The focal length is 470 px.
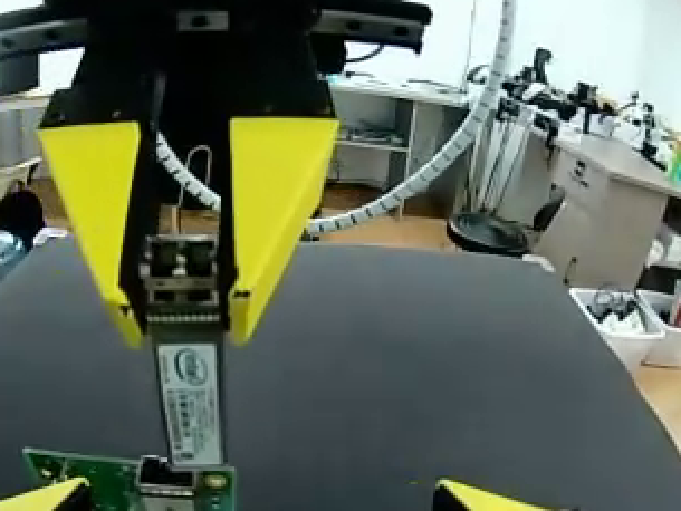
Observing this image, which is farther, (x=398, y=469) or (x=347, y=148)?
(x=347, y=148)

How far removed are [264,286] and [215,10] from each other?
9.2 cm

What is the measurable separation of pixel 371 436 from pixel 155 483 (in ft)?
0.770

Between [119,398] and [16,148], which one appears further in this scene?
[16,148]

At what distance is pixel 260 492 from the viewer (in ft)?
0.881

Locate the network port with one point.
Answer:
(170,509)

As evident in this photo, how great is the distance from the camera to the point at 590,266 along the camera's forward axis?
1788mm

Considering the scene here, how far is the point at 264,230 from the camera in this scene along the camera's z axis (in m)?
0.104

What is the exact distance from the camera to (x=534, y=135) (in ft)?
6.775

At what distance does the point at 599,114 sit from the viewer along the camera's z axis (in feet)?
5.991

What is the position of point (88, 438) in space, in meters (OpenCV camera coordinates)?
(-0.175, 0.127, 0.276)

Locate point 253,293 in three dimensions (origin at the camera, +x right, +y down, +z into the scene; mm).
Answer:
(-18, 8, 97)

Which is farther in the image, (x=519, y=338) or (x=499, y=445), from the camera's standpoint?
(x=519, y=338)

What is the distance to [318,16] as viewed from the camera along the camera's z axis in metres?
0.142

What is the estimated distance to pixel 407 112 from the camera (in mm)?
2538

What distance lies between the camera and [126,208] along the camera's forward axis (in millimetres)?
100

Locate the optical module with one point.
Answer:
(186, 375)

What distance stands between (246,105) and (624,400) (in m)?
0.454

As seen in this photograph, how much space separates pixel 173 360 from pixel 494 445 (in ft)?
1.009
